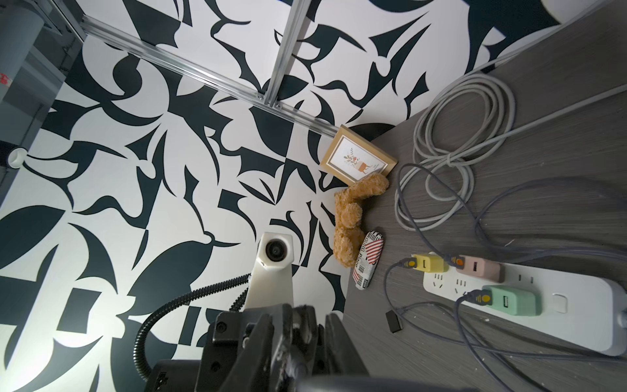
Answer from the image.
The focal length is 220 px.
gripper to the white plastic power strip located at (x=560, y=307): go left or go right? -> right
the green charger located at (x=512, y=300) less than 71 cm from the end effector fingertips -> yes
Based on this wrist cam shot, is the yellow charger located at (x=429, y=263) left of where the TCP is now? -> no
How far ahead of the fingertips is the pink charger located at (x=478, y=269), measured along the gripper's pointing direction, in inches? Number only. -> 6.9
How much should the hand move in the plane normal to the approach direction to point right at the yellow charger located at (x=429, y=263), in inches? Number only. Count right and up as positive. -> (8.6, -7.0)
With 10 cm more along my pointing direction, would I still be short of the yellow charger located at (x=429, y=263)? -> yes
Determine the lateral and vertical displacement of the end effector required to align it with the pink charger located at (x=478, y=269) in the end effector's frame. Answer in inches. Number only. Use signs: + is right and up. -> (9.8, -5.3)
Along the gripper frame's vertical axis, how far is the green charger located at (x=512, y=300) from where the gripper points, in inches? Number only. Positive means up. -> -5.2
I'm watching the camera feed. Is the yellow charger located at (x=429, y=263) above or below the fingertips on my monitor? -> above
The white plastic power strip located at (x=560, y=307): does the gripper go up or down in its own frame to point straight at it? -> down
